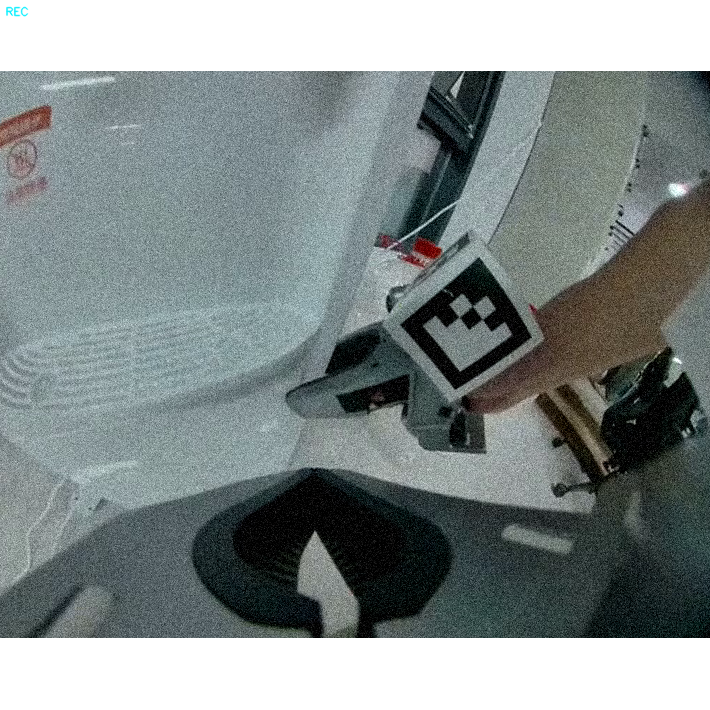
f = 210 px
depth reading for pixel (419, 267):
46.5 centimeters
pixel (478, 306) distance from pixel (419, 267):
41.3 centimeters
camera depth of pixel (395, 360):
14.4 centimeters
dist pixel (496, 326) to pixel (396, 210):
136.1 centimeters
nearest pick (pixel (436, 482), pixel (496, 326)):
Pixel (496, 326)
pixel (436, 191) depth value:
97.7 centimeters
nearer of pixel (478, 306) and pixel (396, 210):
Pixel (478, 306)
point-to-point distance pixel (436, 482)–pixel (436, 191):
132.5 centimeters
